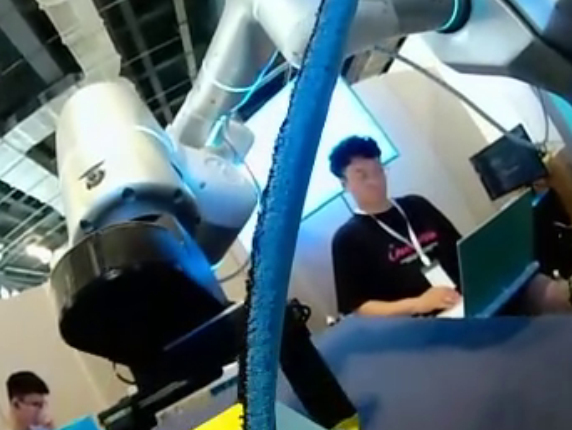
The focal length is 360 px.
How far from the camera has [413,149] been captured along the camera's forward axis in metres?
2.328

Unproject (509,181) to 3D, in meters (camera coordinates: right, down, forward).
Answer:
(1.547, -0.288, 2.106)

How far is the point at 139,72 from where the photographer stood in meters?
4.822

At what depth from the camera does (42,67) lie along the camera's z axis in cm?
349.4

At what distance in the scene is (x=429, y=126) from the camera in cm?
245.3

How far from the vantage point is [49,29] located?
325.7cm

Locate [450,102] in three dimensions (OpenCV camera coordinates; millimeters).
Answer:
(1376, -978, 2649)

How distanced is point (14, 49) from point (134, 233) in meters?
4.885

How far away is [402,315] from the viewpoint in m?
1.105

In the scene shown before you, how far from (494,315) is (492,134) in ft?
7.448

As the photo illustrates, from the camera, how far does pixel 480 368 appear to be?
11.65 inches

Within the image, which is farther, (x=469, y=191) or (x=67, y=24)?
(x=67, y=24)

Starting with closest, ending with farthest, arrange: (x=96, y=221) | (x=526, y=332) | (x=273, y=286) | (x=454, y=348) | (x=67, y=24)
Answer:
1. (x=273, y=286)
2. (x=96, y=221)
3. (x=526, y=332)
4. (x=454, y=348)
5. (x=67, y=24)

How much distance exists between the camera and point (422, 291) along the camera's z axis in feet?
3.812

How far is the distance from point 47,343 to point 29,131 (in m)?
3.141

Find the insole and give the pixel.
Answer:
(290, 228)

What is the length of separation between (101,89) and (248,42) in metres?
0.220

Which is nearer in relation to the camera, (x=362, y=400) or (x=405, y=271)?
(x=362, y=400)
